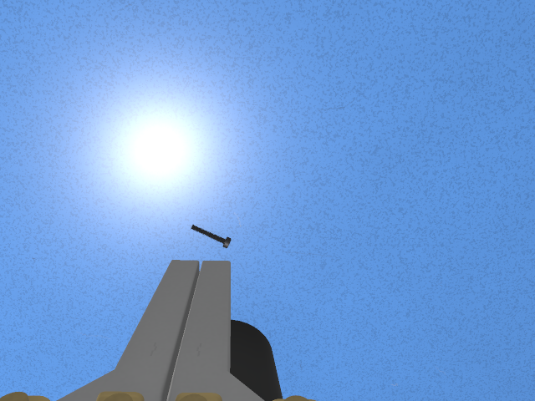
With respect to the TCP, which is closer, the spot at pixel <49, 96> or the bolt?
The bolt.
